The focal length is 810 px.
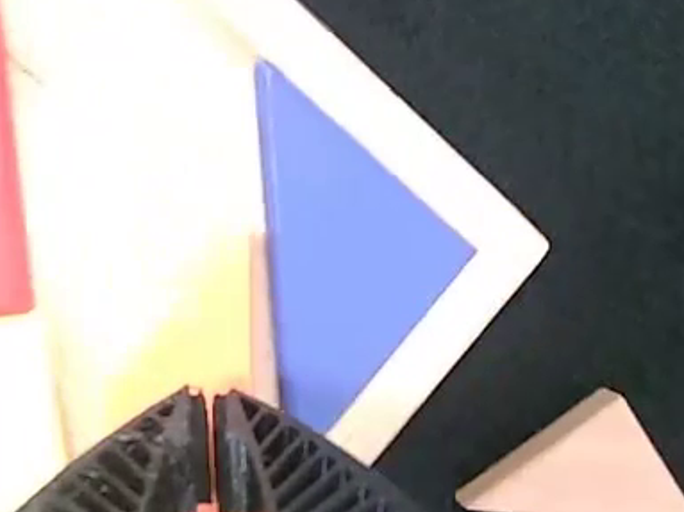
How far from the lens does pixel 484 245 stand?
147mm

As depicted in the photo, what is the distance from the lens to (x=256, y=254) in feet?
0.457

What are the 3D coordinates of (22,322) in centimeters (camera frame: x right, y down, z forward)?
(-5.3, 1.1, 13.0)

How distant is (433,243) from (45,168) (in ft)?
0.220

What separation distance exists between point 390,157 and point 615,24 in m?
0.049

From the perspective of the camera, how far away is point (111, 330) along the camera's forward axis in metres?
0.135

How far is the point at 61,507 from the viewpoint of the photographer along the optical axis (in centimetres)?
9.6

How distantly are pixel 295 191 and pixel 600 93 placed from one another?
6.0 cm

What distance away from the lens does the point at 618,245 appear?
15.8cm

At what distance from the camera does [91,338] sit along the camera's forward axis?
0.439 ft

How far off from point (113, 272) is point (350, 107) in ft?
0.161

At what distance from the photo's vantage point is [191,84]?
13.5 cm

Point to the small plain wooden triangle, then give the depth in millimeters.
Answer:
(586, 470), 153 millimeters

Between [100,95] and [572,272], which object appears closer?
[100,95]

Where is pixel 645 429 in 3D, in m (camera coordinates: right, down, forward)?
(0.059, 0.034, 0.163)

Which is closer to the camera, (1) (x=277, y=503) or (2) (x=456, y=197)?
(1) (x=277, y=503)

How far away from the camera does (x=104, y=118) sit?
132 mm

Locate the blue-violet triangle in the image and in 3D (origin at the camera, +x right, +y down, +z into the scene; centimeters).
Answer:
(338,247), at (-0.1, -0.2, 14.1)
